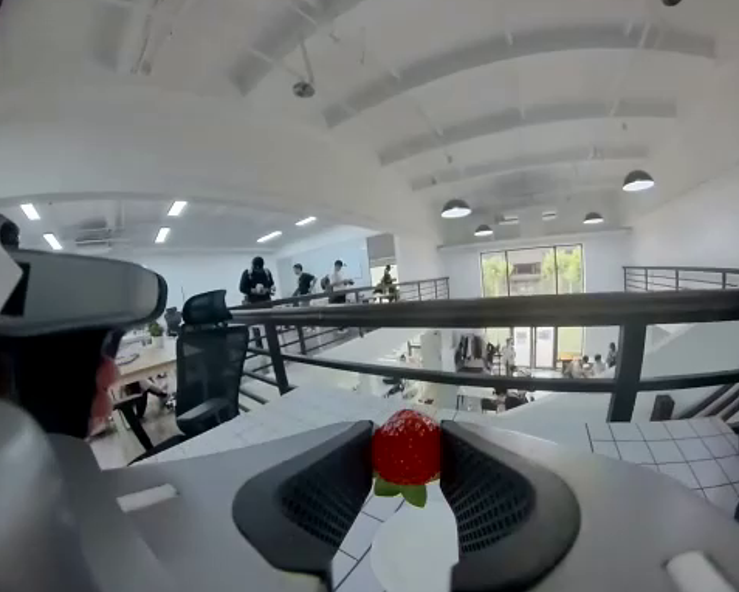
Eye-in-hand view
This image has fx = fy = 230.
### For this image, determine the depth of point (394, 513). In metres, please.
roughly 0.259 m

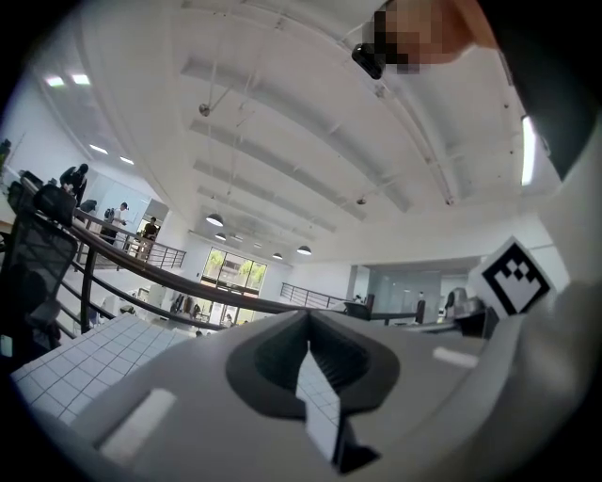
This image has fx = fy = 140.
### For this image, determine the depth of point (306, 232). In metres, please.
roughly 6.400 m

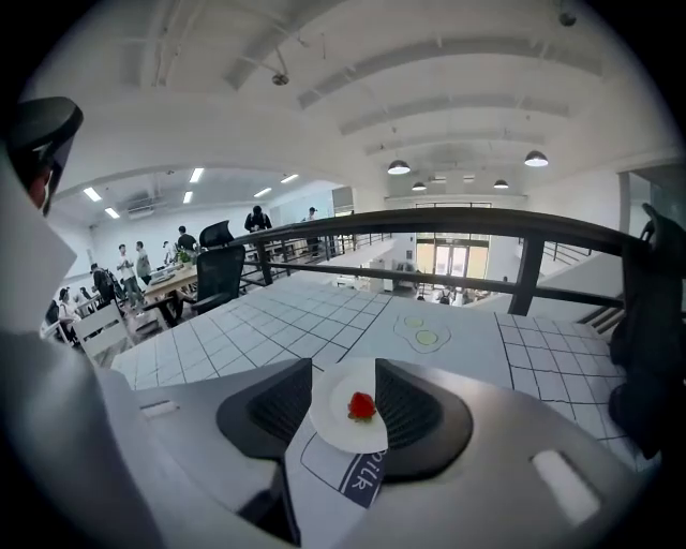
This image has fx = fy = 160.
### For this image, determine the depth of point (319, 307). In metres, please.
roughly 0.481 m

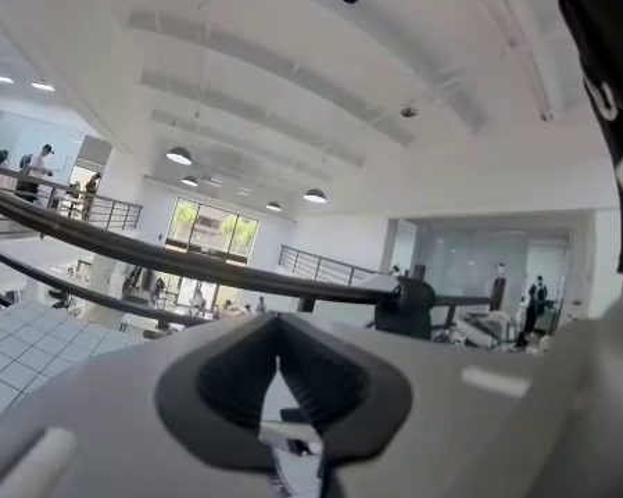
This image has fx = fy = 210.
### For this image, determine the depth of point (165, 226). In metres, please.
roughly 5.313 m

